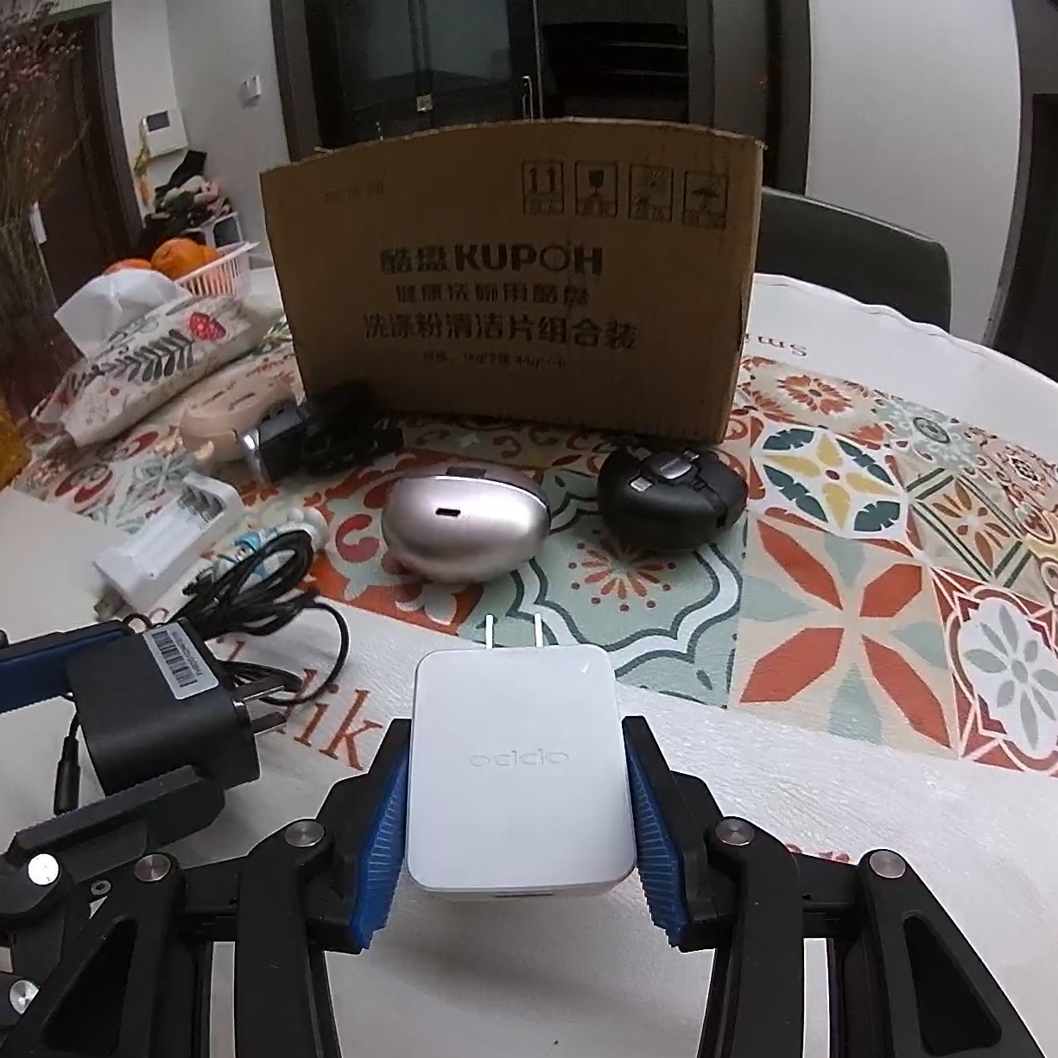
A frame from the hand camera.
- At what distance from the camera does the cardboard box @ (x=534, y=270) appear? Tell me briefly.
- Approximately 19.1 cm.
- Quick one: depth of the black adapter @ (x=155, y=707)? Tell me briefly.
- Looks like 9.8 cm.
- What does the white OPPO charger @ (x=519, y=805) measure across? Tell me briefly.
- The white OPPO charger @ (x=519, y=805): about 4.2 cm.
- how far between the black adapter @ (x=155, y=707) and the cardboard box @ (x=534, y=270)
Tell me briefly.
- The distance is about 20.4 cm.
